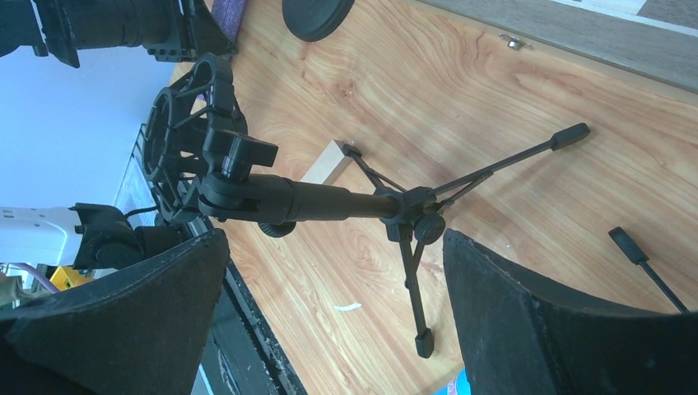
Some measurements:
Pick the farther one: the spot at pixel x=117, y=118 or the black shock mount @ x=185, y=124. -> The spot at pixel x=117, y=118.
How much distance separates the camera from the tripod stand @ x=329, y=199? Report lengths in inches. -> 7in.
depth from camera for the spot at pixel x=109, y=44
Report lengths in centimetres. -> 36cm.
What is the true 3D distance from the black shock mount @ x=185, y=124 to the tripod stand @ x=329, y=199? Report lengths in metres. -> 0.08m.
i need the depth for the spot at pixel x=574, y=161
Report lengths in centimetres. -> 23cm.
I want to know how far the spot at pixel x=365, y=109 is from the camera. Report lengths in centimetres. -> 34cm.
